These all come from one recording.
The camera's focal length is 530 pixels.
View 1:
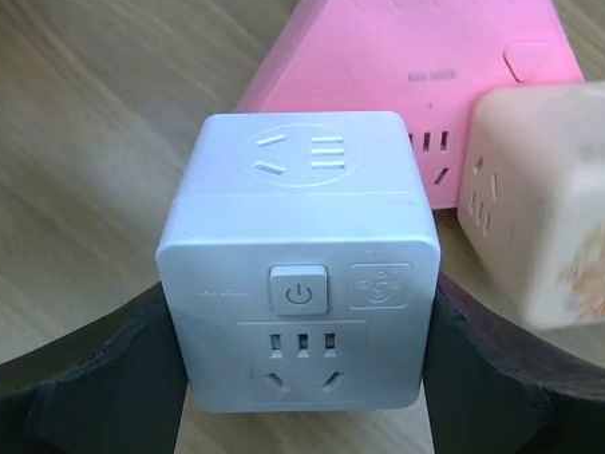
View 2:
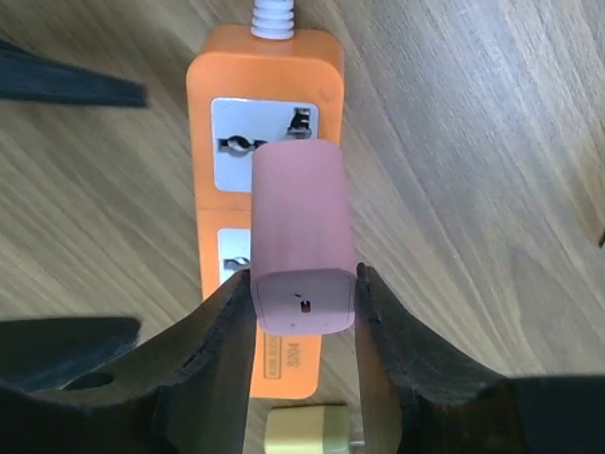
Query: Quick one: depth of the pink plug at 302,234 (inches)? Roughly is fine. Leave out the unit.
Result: 5
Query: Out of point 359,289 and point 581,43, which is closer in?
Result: point 359,289
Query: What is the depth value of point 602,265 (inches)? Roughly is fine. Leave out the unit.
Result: 9
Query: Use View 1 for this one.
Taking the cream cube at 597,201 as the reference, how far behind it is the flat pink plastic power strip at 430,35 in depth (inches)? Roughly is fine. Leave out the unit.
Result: 1
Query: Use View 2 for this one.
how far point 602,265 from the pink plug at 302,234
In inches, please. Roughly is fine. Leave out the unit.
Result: 6
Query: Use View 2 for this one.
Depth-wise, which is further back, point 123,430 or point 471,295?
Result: point 471,295
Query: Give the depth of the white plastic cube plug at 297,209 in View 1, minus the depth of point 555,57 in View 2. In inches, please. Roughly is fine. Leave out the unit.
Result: -3
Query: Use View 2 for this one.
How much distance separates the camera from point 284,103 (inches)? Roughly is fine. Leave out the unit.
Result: 6
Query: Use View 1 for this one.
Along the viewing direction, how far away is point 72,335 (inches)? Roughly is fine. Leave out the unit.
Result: 4
